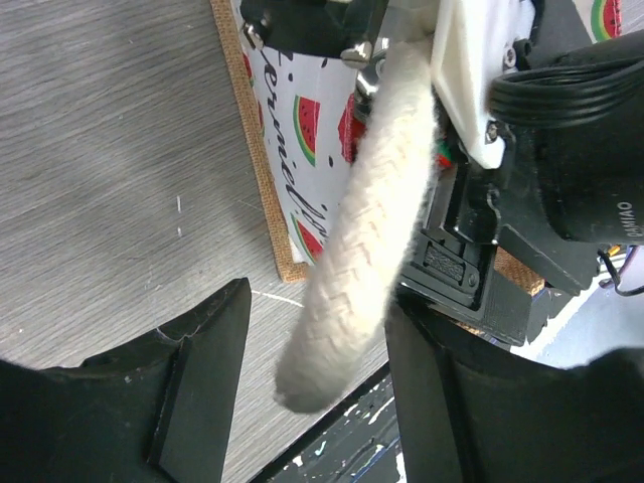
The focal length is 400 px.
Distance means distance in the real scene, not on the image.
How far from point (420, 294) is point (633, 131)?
0.207 ft

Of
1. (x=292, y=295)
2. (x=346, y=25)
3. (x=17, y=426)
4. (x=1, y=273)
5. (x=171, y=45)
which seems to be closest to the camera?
(x=17, y=426)

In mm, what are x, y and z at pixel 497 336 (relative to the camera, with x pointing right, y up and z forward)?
(64, -34, 143)

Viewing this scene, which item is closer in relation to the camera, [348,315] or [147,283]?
[348,315]

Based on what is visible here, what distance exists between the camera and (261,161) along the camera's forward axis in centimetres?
26.3

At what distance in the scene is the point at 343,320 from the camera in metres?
0.082

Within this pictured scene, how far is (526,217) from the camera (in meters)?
0.104

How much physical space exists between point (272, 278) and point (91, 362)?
0.208 metres

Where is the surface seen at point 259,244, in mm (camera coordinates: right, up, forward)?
(-44, 0, 274)

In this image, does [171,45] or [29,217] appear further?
[171,45]

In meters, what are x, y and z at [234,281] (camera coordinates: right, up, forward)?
(-0.032, -0.014, 0.144)

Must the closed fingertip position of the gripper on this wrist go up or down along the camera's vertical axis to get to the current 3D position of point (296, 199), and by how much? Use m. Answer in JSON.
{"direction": "up", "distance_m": 0.040}

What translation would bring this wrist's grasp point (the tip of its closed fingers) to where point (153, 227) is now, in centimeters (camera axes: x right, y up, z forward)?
(-10.0, 2.6, 8.9)

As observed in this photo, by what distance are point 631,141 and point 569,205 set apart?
0.071ft

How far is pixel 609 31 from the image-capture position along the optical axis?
20.2cm

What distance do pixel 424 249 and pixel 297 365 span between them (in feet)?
0.153

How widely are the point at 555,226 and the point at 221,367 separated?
104 millimetres

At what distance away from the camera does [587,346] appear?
1.692 feet

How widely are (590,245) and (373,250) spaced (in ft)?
0.305

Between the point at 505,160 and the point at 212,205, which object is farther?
the point at 212,205

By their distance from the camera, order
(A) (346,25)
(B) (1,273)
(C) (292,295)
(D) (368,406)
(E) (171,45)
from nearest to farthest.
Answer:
(A) (346,25), (B) (1,273), (E) (171,45), (C) (292,295), (D) (368,406)

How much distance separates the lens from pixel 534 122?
0.289ft

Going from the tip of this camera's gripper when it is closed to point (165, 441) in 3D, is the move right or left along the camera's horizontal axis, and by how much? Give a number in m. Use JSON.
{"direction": "left", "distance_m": 0.026}

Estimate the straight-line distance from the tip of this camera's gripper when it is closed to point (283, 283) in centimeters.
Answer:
14.0

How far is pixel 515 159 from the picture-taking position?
0.099 meters

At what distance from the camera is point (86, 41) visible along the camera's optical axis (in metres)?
0.210

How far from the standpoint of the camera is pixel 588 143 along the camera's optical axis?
9.5 cm
